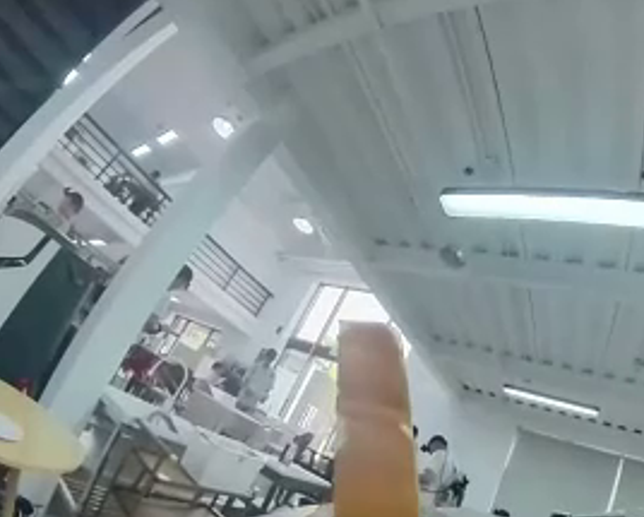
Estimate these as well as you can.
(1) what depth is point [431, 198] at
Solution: ~2.47 meters
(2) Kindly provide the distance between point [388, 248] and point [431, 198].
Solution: ~0.79 meters
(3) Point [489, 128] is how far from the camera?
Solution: ~1.82 meters
